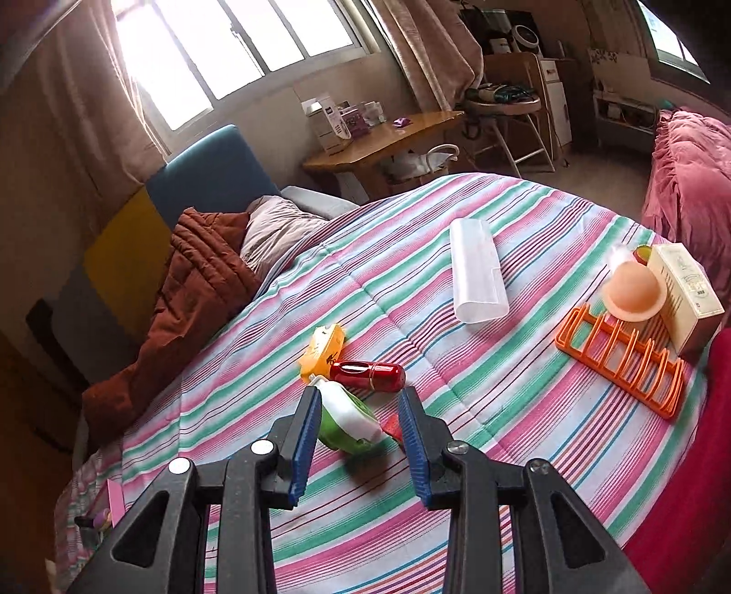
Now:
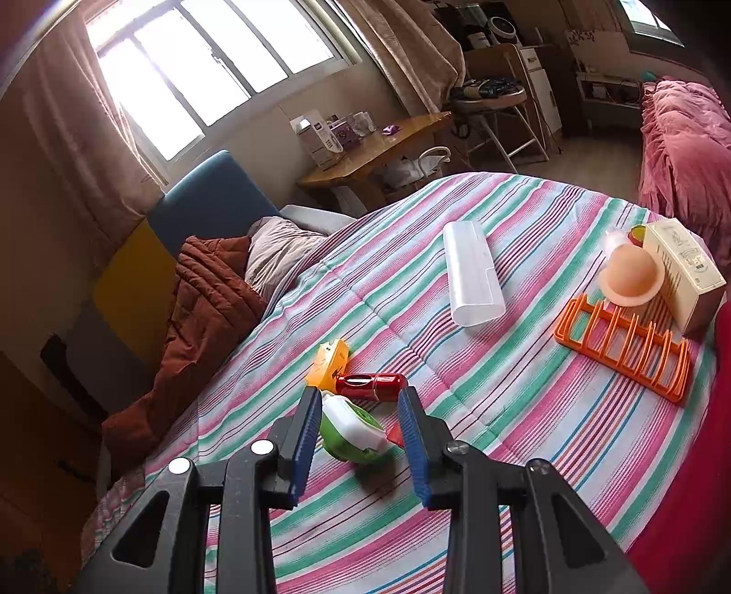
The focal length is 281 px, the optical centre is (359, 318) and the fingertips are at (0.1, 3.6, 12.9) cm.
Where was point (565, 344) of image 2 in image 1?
[565, 351]
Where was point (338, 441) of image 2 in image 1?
[331, 430]
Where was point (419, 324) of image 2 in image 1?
[419, 316]
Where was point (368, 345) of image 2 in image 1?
[365, 333]
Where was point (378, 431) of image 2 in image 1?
[374, 422]
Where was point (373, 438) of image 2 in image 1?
[368, 429]
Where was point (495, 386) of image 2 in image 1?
[493, 385]
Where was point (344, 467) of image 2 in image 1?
[333, 456]
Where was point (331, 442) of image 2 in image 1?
[325, 431]
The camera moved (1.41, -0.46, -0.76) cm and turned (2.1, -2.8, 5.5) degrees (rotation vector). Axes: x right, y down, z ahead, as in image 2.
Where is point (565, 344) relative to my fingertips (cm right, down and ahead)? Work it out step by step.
In image 1: (565, 351)
Lens distortion: too large to triangulate
Depth by eye ~ 19.0 cm
Right of the camera ~ 17.5 cm
Down from the camera ~ 2.2 cm
From the fingertips = (right, down, depth) - fingertips = (17.5, 2.2, 19.0) - (0.1, 3.6, 12.9) = (17.4, -1.4, 6.1) cm
If I closed now, would that point be between the fingertips? no
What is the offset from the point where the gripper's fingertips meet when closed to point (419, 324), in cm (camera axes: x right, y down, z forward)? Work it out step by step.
In image 1: (419, 316)
Lens distortion: small
Corrected for the turn = (419, 316) rotated by (-2.1, 2.8, -5.5) degrees = (434, 320)
Parallax in x = 434 - 419 = 15 px
Pixels from centre = 434 - 359 = 75 px
Depth = (focal length * move right - pixels from centre * move ahead) / parallax = (281 * 1.41 - 75 * (-0.76)) / 15 = (396.21 - (-57)) / 15 = 453.21 / 15 = 30.2 cm
Right of the camera ~ 6.6 cm
Down from the camera ~ 0.6 cm
From the fingertips = (right, down, depth) - fingertips = (6.6, 0.6, 30.2) - (0.1, 3.6, 12.9) = (6.5, -3.0, 17.3) cm
If I closed now, would that point be between the fingertips? no
